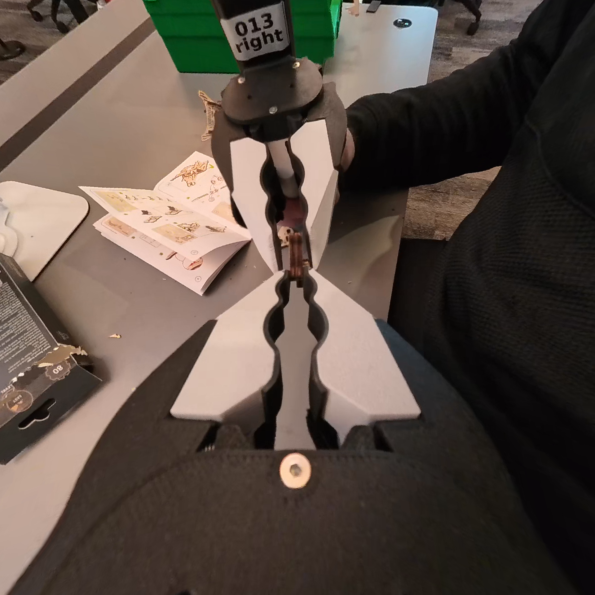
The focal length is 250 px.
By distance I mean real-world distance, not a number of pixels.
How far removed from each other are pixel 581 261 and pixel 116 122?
1.900ft

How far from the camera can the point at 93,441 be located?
0.22 metres

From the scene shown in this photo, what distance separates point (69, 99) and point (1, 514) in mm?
595

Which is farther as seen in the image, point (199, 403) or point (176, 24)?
point (176, 24)

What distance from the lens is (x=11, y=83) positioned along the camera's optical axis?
0.47m

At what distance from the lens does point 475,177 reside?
3.971 ft

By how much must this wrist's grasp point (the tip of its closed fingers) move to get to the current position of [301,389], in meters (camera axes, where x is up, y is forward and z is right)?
(-0.099, 0.075, 0.004)

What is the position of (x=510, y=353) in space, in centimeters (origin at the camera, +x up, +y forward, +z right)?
(-3.0, 13.3, 11.3)

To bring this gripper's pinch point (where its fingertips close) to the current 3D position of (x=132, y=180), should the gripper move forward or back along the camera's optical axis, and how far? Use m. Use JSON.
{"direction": "forward", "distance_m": 0.196}

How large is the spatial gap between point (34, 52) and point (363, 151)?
3.24m

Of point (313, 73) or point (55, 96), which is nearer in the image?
point (313, 73)

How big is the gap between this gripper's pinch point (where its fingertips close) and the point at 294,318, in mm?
110

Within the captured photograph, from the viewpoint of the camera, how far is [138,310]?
0.27 meters

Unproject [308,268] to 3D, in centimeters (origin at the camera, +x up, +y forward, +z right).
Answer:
(1.5, 13.2, 0.6)

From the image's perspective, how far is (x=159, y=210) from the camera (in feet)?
0.94

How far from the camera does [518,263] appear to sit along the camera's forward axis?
14.6cm

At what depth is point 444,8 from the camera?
1891mm

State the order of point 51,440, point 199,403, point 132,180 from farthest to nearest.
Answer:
1. point 132,180
2. point 51,440
3. point 199,403

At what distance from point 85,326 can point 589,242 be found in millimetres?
392

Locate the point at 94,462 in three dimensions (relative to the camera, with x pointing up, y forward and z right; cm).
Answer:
(-3.6, 5.4, -4.4)

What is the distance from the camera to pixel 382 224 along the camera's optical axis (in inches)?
11.67

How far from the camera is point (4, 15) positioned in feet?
7.43

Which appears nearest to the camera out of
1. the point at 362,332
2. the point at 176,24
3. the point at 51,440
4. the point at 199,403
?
the point at 199,403

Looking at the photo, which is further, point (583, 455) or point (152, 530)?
point (583, 455)

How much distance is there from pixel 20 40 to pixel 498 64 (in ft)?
11.80

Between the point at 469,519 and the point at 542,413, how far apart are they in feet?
0.39

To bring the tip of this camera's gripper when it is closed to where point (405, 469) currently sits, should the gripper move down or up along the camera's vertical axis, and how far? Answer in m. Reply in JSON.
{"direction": "down", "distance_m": 0.049}
